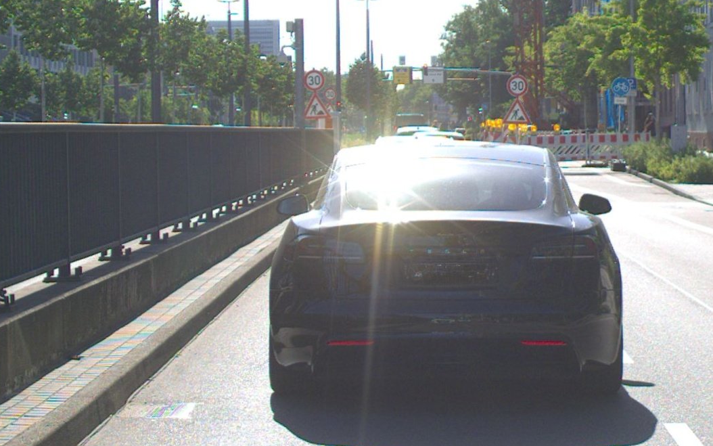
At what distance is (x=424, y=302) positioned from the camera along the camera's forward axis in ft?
38.8

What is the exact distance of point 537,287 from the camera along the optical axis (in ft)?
38.5

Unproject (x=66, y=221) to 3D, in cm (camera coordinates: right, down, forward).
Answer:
(-176, -1, 1421)

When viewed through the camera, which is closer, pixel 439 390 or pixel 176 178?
pixel 439 390

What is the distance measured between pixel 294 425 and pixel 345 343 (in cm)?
63

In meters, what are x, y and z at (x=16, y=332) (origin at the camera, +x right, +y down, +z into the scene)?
(-1.68, 0.54, 11.60)

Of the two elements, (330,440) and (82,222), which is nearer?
(330,440)

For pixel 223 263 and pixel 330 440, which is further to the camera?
pixel 223 263

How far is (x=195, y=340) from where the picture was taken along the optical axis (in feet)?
50.6

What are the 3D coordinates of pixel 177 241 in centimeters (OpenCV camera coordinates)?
(-152, 16, 1984)

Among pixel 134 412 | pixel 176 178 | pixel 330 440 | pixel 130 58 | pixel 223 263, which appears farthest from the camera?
pixel 130 58

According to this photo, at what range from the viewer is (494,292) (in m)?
11.9

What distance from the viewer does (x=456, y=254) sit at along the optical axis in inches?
465

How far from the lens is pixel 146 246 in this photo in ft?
57.5

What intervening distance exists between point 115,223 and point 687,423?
5.50 metres

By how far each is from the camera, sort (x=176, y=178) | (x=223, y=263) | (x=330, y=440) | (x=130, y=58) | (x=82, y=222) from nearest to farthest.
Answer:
(x=330, y=440) → (x=82, y=222) → (x=176, y=178) → (x=223, y=263) → (x=130, y=58)

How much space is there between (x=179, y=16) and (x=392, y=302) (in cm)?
6631

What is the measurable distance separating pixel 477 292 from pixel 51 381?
7.75 ft

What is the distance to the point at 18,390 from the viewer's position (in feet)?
38.1

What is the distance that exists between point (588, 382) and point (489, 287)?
0.70 meters

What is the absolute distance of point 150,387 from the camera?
13.1m

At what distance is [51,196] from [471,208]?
9.45ft

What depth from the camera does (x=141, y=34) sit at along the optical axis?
6674 cm
